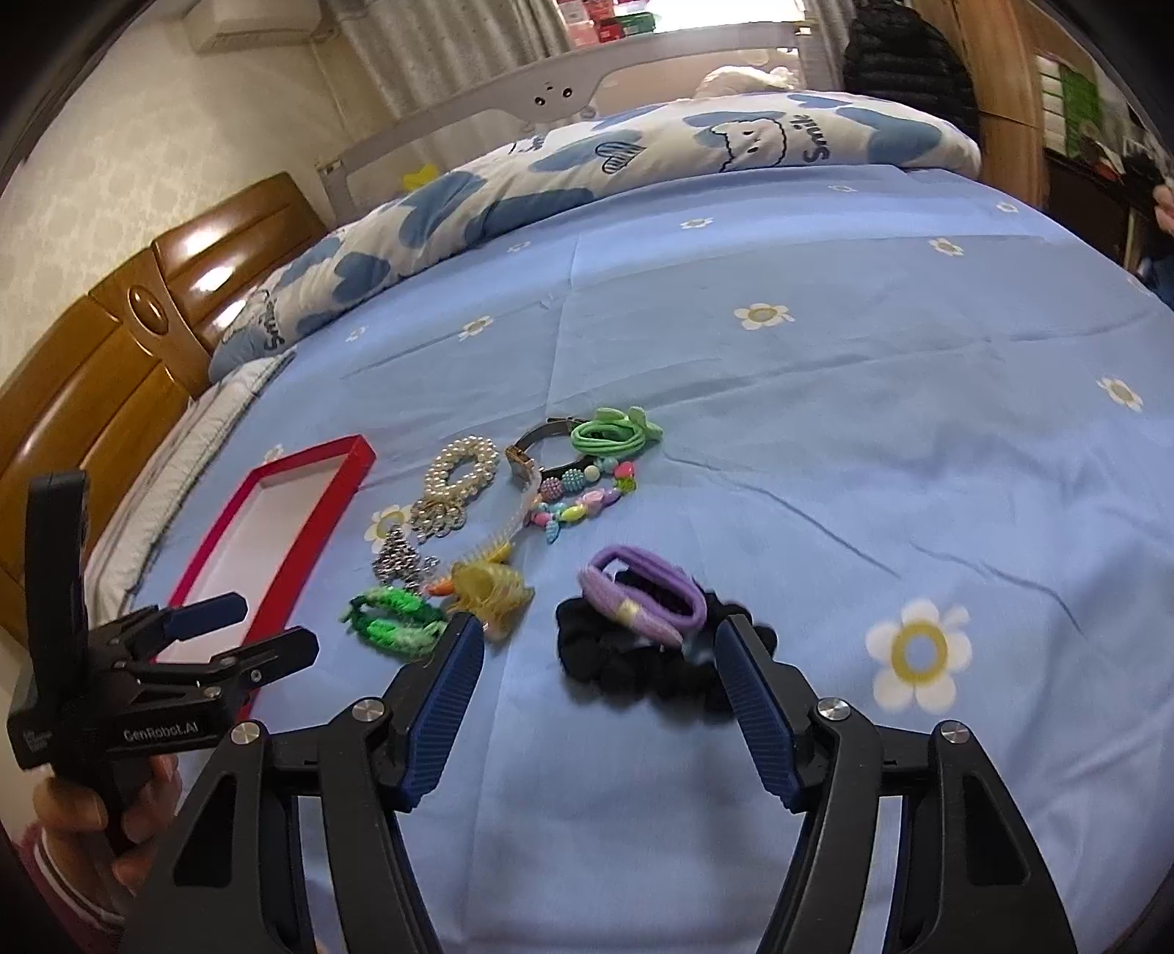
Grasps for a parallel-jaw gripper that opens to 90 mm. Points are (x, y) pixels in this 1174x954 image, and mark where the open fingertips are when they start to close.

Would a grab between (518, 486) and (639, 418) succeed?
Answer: Yes

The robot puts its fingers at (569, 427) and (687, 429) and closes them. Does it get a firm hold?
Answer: Yes

